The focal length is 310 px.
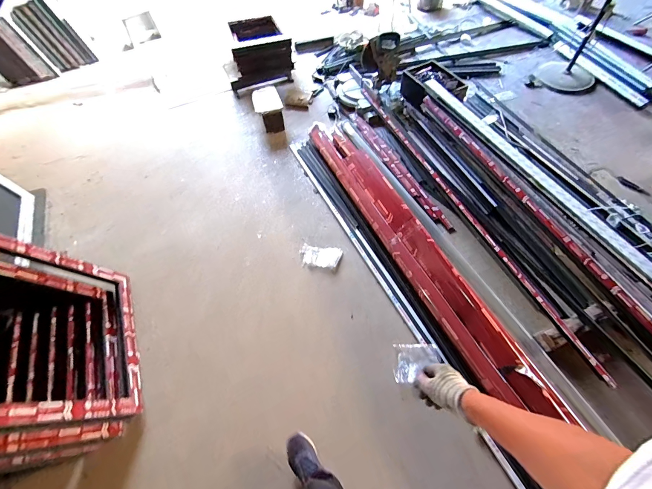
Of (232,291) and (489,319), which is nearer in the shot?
(489,319)

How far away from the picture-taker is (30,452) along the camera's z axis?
106.4cm

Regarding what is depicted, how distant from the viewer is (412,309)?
155.5 centimetres

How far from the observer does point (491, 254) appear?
1649 millimetres

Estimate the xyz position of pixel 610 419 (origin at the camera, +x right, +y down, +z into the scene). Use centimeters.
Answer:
(113.6, 70.0, 125.2)

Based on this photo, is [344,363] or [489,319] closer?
[489,319]

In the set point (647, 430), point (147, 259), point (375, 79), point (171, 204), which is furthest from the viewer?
point (375, 79)

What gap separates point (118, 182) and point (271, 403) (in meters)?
1.775

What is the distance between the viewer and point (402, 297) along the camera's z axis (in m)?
1.599

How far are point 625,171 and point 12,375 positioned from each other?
3430 mm

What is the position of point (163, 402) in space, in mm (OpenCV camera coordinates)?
(-723, 704, 1394)

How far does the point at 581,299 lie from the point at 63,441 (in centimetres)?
222.7

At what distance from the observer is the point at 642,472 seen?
1.004ft

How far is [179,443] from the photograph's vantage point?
134.0 cm

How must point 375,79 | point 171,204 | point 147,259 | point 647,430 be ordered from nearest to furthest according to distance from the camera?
point 647,430
point 147,259
point 171,204
point 375,79

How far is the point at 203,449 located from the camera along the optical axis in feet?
4.444

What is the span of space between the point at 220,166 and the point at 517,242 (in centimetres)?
193.5

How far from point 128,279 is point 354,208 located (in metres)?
1.317

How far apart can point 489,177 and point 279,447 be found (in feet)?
5.993

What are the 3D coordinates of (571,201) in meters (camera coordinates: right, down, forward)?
(1.367, -0.241, 1.748)

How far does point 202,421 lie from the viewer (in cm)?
140.6

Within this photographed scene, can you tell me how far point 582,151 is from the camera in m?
2.110

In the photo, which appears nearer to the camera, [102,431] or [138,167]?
[102,431]
